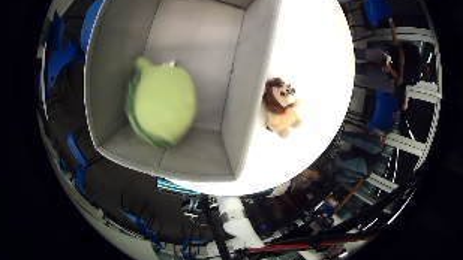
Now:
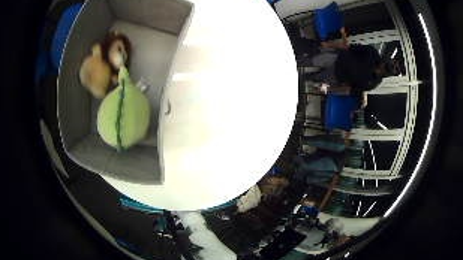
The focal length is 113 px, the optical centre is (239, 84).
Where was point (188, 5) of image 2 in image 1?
out of view
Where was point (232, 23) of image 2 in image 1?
[297, 0]
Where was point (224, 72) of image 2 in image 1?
[292, 54]
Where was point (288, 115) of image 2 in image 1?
[343, 107]
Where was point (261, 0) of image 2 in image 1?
out of view
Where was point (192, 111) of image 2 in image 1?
hidden
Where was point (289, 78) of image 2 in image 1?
[349, 66]
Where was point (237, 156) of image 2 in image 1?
[292, 145]
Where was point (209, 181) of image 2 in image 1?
[260, 168]
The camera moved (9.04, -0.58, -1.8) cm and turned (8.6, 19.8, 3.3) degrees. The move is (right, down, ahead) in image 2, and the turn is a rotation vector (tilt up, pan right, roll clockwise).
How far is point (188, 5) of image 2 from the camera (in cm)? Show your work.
In image 1: out of view, so can't triangulate
Estimated depth ~ 17.0 cm
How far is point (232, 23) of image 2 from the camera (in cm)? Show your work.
In image 1: (297, 0)
Lens distortion: too large to triangulate
Estimated depth ~ 41.0 cm
